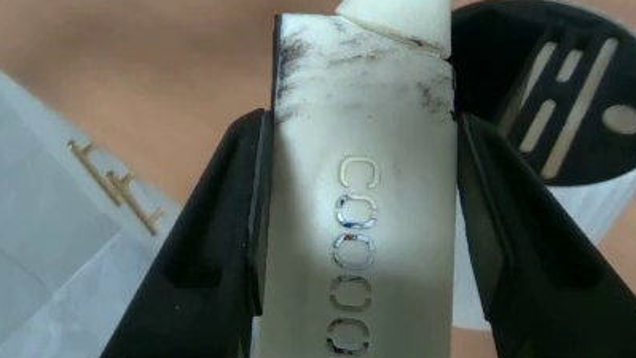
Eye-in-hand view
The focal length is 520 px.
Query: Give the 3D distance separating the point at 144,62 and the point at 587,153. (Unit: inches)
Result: 21.4
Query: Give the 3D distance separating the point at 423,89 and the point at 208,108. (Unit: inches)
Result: 18.9
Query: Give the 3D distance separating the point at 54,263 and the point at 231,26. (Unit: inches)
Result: 32.9
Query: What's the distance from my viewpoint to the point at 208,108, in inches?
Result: 23.1
